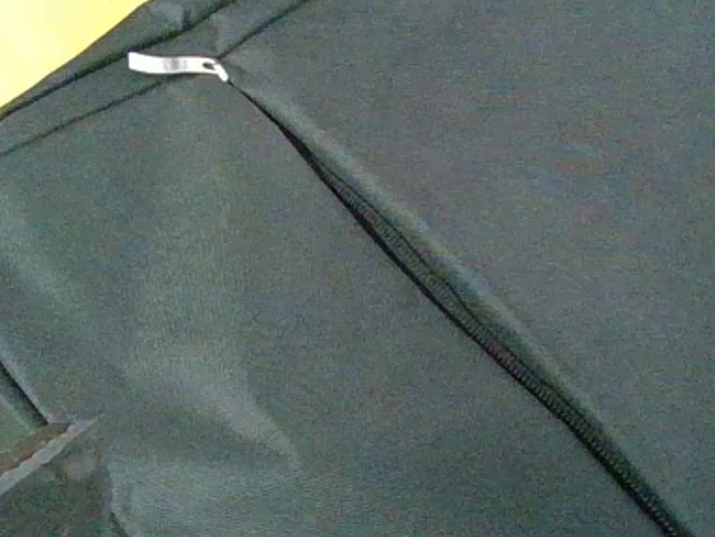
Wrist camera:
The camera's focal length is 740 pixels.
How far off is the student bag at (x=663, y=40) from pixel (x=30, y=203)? About 222 mm.
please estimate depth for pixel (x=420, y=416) About 203 mm.
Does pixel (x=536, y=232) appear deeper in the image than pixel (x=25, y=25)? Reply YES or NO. NO.
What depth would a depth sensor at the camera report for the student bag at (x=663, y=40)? About 255 mm.
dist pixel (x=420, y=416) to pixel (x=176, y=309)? About 75 mm.
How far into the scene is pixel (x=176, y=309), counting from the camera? About 215 mm.
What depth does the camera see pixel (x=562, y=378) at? About 207 mm.
